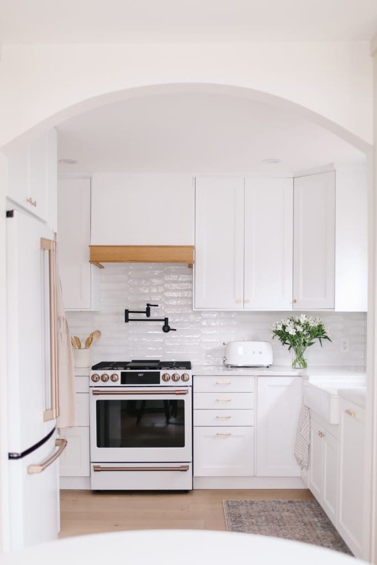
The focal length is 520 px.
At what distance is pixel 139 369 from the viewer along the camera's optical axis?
4.10 meters

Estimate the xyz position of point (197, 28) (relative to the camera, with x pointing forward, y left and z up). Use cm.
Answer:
(212, -4, 104)

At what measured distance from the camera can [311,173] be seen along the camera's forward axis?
4223 mm

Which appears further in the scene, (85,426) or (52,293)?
(85,426)

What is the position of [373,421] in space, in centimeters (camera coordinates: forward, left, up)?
(216, -77, -58)

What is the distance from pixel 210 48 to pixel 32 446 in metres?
1.95

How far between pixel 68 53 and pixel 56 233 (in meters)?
1.13

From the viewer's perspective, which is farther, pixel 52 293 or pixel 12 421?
pixel 52 293

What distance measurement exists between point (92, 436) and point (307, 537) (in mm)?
1751

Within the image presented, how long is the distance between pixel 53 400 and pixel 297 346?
2379 millimetres

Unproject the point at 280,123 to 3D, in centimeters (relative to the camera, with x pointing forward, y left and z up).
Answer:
(313, -56, 96)

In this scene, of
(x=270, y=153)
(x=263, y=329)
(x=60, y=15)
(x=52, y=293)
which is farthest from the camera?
(x=263, y=329)

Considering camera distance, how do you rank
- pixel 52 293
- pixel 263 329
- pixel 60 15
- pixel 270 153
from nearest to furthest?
1. pixel 60 15
2. pixel 52 293
3. pixel 270 153
4. pixel 263 329

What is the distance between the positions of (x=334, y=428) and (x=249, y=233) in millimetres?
1813

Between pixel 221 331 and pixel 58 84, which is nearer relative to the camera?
pixel 58 84

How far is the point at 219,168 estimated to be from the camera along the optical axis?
4.25 meters

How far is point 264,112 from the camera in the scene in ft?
9.71

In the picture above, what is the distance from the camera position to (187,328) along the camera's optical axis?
15.3 feet

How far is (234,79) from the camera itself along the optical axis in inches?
87.4

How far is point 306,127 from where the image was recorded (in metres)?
3.19

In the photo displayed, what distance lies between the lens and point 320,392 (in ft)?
11.1

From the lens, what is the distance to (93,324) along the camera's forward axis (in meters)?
4.61

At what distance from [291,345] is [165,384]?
1129mm
